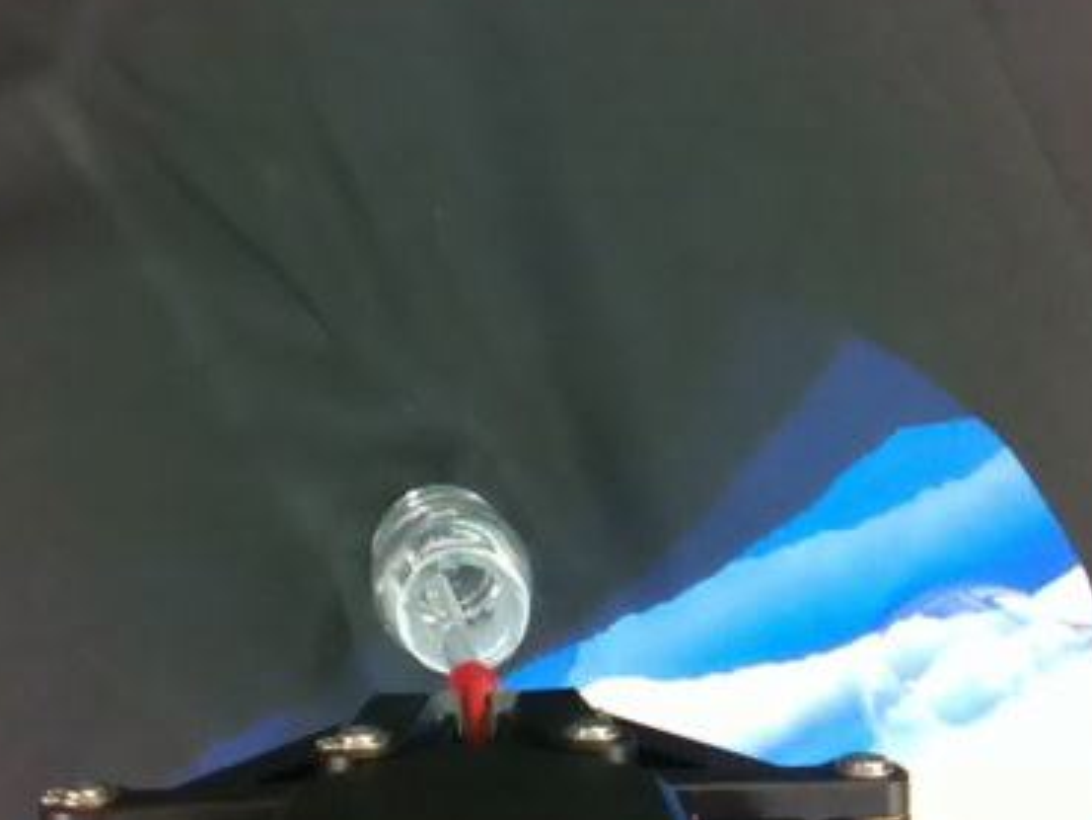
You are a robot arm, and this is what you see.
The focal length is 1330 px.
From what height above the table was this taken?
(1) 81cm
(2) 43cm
2
